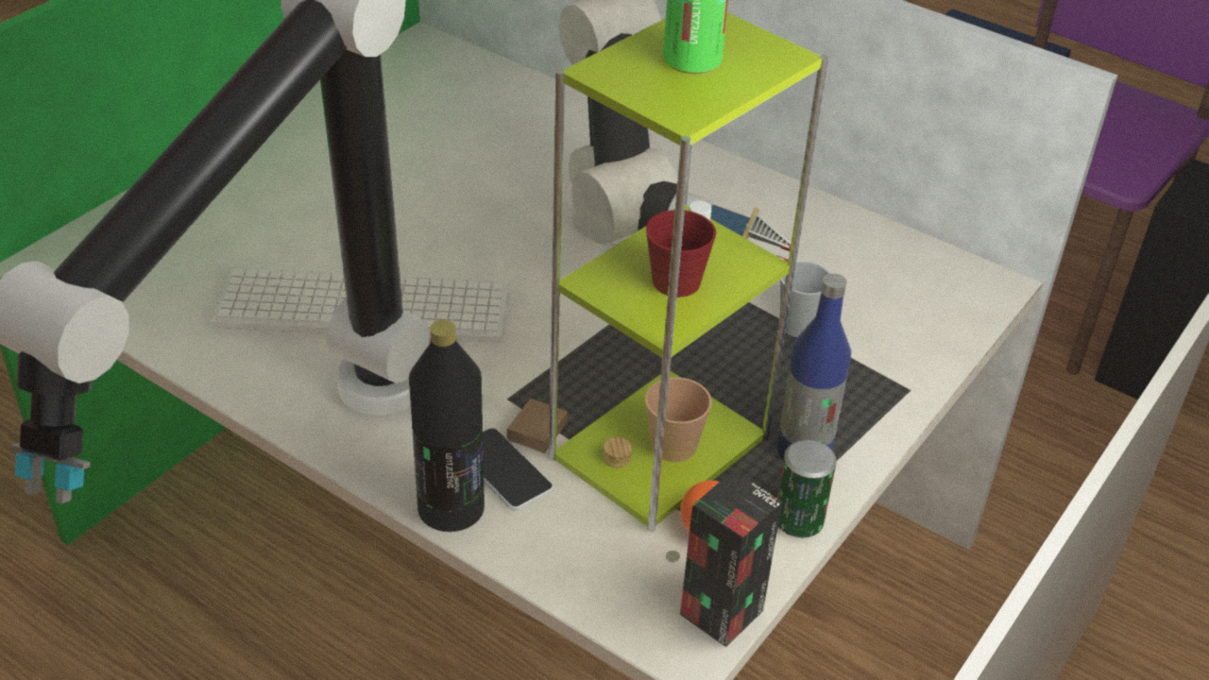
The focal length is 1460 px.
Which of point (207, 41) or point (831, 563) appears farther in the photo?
point (831, 563)

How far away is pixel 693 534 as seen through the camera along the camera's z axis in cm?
170.2

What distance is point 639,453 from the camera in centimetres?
199.7

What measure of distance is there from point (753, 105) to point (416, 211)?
3.150 ft

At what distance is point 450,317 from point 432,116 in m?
0.582

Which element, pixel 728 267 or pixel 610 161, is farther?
pixel 610 161

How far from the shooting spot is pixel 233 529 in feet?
8.922

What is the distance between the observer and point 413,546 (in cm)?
270.5

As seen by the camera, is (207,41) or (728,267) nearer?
(728,267)

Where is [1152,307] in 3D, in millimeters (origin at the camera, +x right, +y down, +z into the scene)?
(1102, -65, 2939)

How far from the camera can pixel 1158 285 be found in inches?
114.37

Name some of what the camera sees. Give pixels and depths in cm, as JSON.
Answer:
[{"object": "bottle", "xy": [817, 373], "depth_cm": 188.8}, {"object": "phone", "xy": [511, 472], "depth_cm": 196.7}]

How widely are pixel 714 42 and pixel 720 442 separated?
635 millimetres

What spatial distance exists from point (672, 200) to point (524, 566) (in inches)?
21.74

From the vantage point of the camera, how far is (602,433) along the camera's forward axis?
79.64 inches

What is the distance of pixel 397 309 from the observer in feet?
6.488

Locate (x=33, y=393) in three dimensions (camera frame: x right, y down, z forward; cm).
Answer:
(-59.5, 5.6, 152.4)

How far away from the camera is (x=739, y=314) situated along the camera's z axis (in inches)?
88.51
